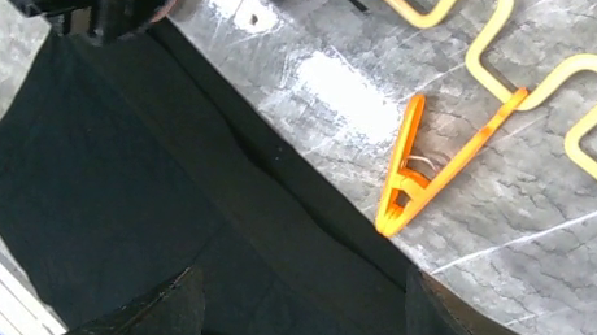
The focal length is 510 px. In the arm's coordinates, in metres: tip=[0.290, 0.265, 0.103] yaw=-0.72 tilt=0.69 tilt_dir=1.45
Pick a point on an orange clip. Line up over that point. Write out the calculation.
Orange clip: pixel (406, 181)
Going straight down, the gripper lands at: (389, 206)
Gap right in the picture ~ 0.008 m
Gap up in the picture ~ 0.012 m
Picture right, in the arm's axes = (cos(yaw), sin(yaw)) = (cos(-0.72), sin(-0.72)) = (0.752, -0.659)
Picture up, in the arm's axes = (-sin(yaw), cos(yaw)) = (0.659, 0.752)
Move = gap right * picture right + gap up * picture up = 0.008 * (0.752, -0.659) + 0.012 * (0.659, 0.752) = (0.014, 0.004) m
Target = tip + move = (0.290, 0.265) + (0.014, 0.004) = (0.304, 0.269) m
Length of the move = sqrt(0.014**2 + 0.004**2) = 0.015 m
Already lined up (within 0.02 m)? 0.015 < 0.02, so yes
